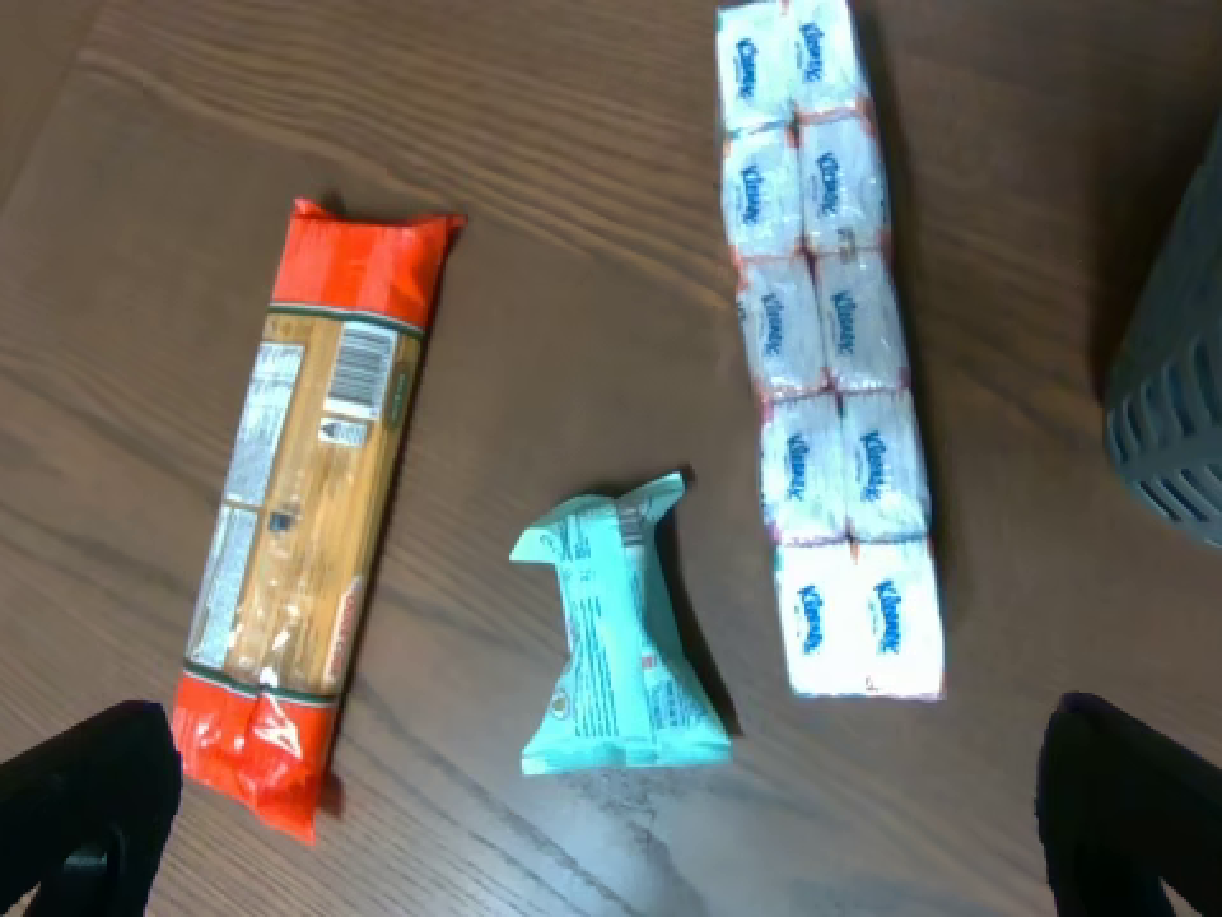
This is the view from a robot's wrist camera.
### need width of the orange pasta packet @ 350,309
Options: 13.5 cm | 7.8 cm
7.8 cm

